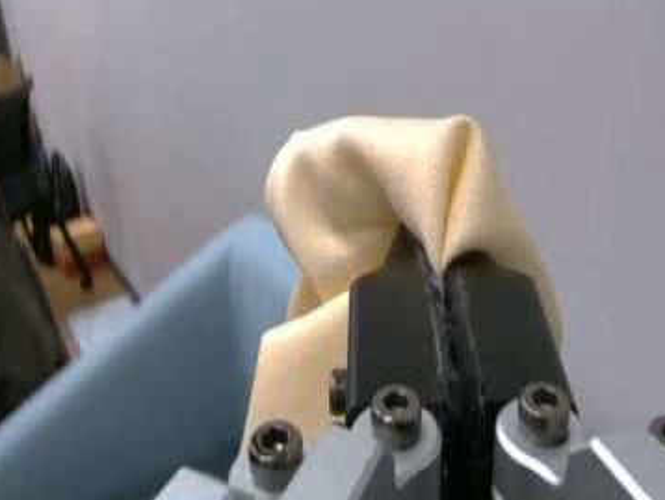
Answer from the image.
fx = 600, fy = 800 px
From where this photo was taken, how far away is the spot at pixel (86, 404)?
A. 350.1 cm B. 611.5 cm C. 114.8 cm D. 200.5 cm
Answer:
C.
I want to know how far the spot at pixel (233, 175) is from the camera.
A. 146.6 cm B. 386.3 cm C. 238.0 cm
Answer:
A.
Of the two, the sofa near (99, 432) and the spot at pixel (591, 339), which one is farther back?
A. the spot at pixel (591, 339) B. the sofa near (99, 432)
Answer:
B.
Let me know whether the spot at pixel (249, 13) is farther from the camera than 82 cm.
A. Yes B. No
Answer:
A.
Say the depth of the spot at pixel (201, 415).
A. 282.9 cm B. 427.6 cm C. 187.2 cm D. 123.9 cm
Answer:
D.
